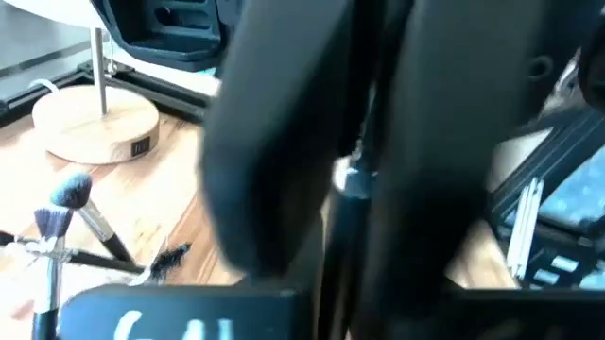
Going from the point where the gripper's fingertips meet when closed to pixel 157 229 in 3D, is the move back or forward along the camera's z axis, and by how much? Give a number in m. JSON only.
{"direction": "forward", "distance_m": 0.219}

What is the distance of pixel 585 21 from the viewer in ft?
0.27

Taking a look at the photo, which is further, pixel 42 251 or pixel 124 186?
pixel 124 186

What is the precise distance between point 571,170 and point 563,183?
2.4cm

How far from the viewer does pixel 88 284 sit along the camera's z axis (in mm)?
264

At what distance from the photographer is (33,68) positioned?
72.97 inches

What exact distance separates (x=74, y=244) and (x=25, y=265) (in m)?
0.04

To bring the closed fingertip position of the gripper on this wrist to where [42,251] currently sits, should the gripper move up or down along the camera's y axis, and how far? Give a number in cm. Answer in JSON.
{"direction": "down", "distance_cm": 2.8}

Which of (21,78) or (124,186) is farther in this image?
(21,78)

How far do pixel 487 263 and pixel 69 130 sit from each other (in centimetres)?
59.2

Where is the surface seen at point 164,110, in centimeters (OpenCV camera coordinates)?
(-22.4, -10.1, 48.8)

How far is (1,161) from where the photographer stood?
330mm

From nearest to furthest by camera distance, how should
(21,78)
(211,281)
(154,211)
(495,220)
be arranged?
1. (211,281)
2. (154,211)
3. (495,220)
4. (21,78)

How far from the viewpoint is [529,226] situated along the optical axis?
477 mm

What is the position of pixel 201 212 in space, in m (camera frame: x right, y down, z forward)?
(-0.123, 0.048, 0.365)

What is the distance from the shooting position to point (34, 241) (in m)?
0.18

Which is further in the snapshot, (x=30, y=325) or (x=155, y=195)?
(x=155, y=195)

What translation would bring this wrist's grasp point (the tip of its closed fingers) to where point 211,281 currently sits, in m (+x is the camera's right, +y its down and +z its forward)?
(-0.103, 0.089, 0.194)

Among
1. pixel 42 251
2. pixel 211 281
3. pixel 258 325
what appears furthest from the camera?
pixel 211 281

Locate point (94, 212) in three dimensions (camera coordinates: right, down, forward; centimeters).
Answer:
(-15.0, 2.8, 21.6)

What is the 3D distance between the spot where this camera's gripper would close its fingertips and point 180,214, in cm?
28.9

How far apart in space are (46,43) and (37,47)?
0.268ft

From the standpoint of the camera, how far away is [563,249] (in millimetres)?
558

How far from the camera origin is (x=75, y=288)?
0.849 feet

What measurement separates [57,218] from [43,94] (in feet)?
1.08

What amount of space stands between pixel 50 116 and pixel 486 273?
2.009 feet

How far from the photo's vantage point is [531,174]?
1.575ft
